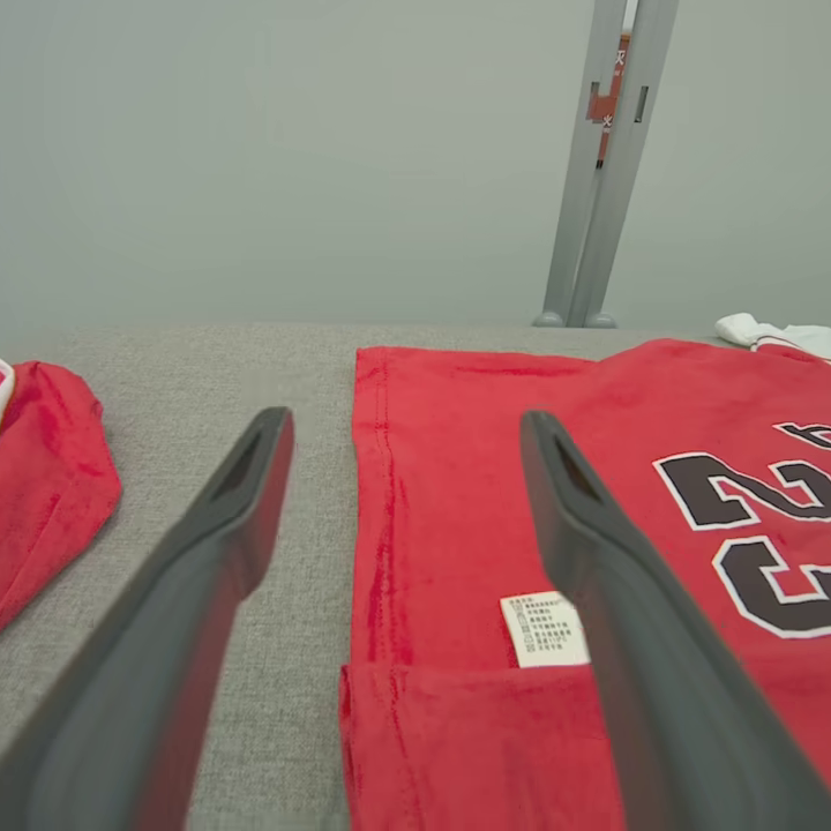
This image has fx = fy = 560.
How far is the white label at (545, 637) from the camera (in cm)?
19.4
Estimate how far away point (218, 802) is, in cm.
15.7
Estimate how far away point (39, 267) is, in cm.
70.0
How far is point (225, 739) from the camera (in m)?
0.17
